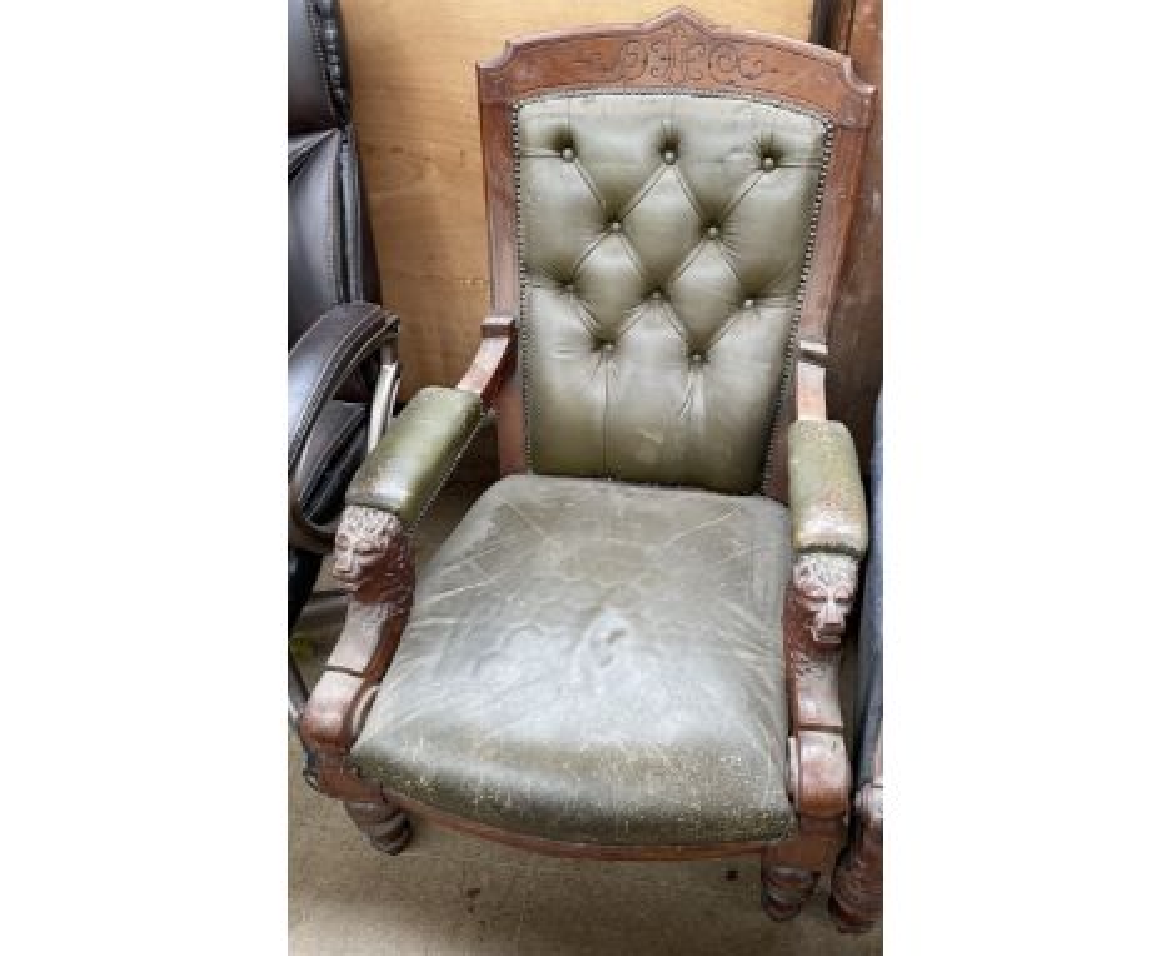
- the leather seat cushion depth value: 4.5 feet.
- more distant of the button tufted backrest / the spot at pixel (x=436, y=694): The button tufted backrest.
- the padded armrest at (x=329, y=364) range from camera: 5.0 feet.
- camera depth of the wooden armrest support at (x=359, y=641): 4.6 feet.
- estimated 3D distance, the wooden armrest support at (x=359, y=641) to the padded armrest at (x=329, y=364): 1.2 feet.
